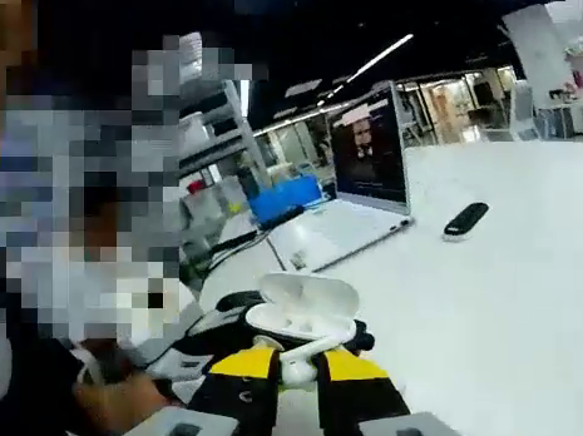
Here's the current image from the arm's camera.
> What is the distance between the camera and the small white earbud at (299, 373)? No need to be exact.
About 10 cm
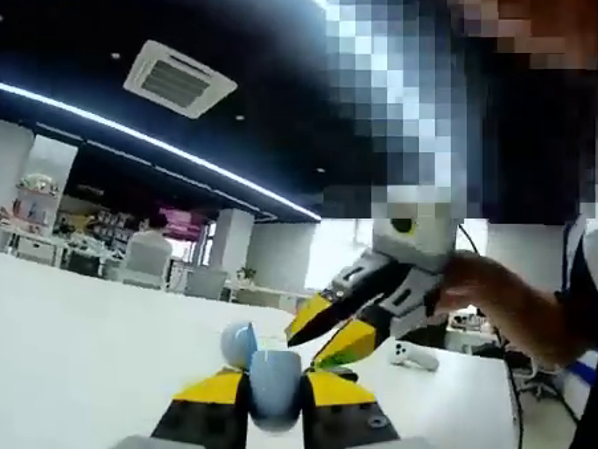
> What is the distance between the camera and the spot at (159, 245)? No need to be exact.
About 237 cm
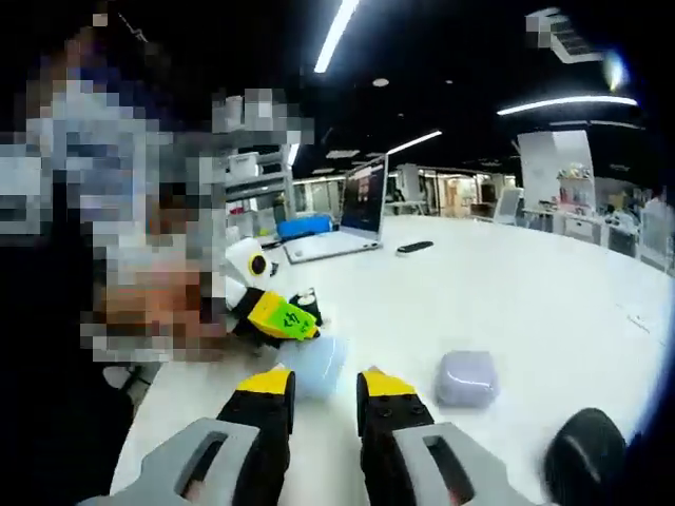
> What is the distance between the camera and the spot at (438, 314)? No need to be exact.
About 24 cm
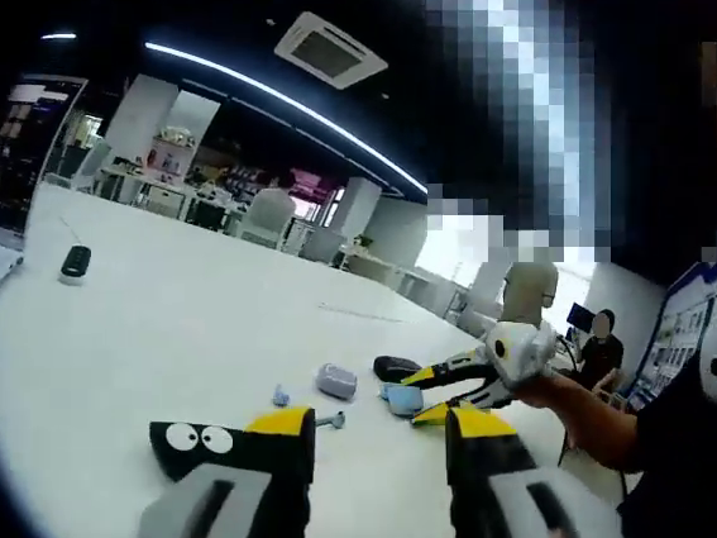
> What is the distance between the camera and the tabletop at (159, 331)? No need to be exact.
About 24 cm
